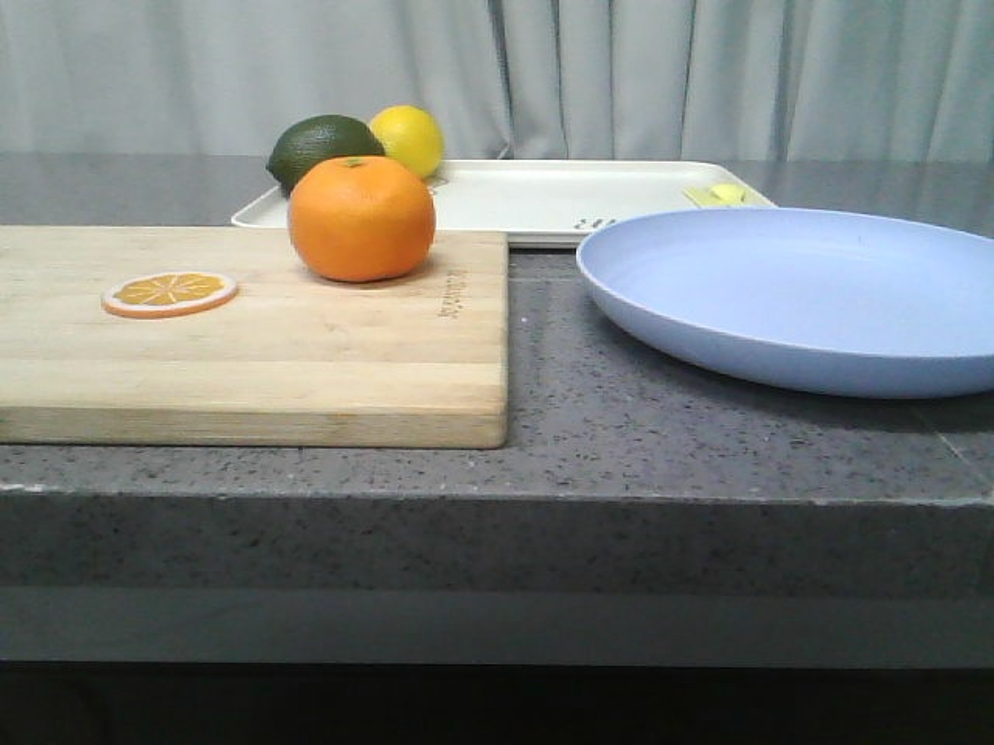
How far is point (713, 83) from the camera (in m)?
0.800
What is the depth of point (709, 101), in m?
0.804
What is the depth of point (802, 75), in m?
0.798
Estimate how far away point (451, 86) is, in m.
0.844
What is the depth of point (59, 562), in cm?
25.6
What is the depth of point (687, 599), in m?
0.284
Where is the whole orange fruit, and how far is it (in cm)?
(353, 219), 35.6 cm
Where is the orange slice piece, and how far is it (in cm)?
(151, 295), 35.8 cm
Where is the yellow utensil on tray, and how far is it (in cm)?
(719, 194), 60.4 cm
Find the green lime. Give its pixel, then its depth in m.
(308, 142), 0.585 m
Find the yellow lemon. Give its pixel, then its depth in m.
(409, 135), 0.641 m
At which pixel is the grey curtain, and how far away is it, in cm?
(79, 78), 80.4 cm
